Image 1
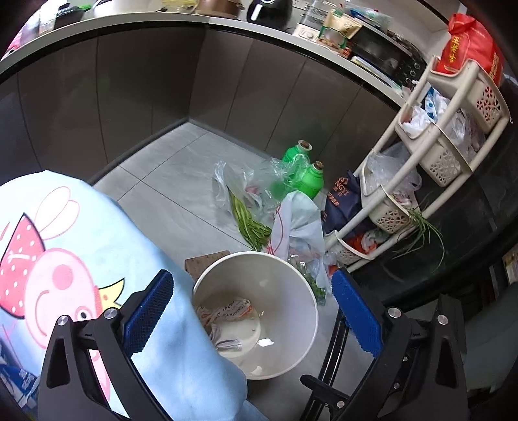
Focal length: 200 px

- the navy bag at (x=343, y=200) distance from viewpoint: 0.794 m.
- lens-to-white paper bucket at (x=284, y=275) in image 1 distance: 0.328 m.
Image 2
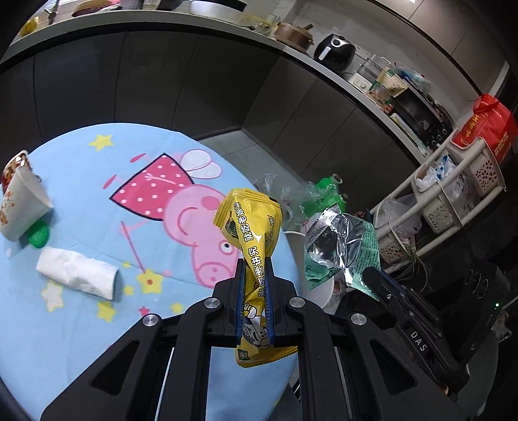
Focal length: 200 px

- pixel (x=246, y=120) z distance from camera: 1.450 m.
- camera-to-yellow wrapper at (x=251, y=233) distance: 0.111 m.
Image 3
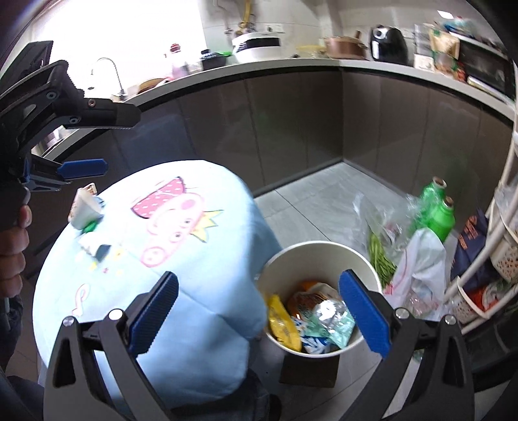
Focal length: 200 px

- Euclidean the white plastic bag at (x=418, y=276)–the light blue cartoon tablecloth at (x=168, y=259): 0.783 m.
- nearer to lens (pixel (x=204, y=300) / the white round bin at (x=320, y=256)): Pixel (x=204, y=300).
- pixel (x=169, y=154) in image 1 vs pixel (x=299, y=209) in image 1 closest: Pixel (x=299, y=209) in image 1.
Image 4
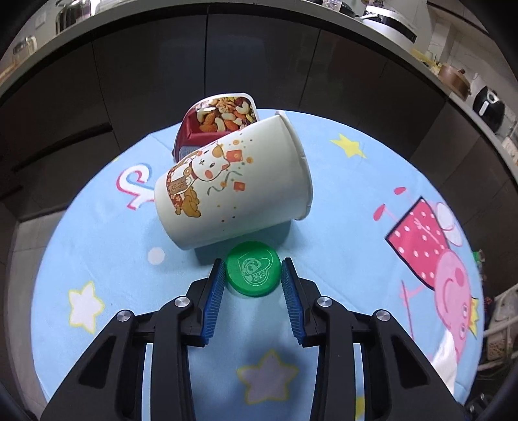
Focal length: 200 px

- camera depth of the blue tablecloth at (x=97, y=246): 0.121 m.
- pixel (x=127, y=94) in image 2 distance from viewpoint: 0.566 m.
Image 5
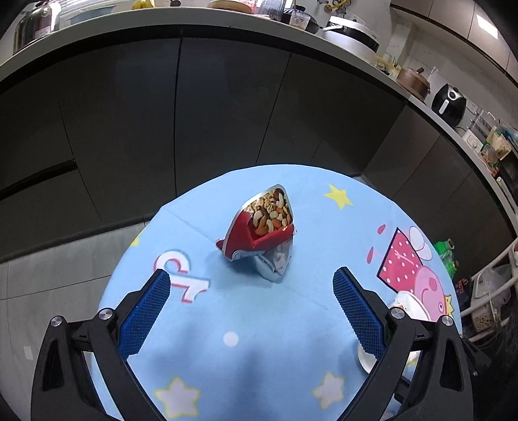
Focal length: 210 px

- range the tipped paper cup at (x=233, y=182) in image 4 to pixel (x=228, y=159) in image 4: 0.011 m.
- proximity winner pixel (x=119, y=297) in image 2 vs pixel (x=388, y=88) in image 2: Pixel (x=119, y=297) in image 2.
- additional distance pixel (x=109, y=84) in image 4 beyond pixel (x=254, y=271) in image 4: 0.251 m.
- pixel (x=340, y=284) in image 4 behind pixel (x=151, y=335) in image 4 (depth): 0.067 m.
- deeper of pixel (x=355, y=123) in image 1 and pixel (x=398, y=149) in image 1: Pixel (x=355, y=123) in image 1.
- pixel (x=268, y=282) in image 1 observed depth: 0.367 m.
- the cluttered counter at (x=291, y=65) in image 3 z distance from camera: 0.845 m.
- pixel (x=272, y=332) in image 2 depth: 0.067 m.
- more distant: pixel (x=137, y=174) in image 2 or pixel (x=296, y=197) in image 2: Pixel (x=296, y=197) in image 2.
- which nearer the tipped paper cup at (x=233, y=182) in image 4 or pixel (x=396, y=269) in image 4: The tipped paper cup at (x=233, y=182) in image 4.
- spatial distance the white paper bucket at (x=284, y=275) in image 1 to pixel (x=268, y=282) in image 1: 0.052 m.
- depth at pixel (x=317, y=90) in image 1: 0.821 m.
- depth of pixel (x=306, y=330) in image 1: 0.278 m.
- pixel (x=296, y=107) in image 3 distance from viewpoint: 1.018 m.
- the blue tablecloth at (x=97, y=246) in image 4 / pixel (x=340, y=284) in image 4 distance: 0.191 m.
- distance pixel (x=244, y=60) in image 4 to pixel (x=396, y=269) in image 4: 0.621 m.
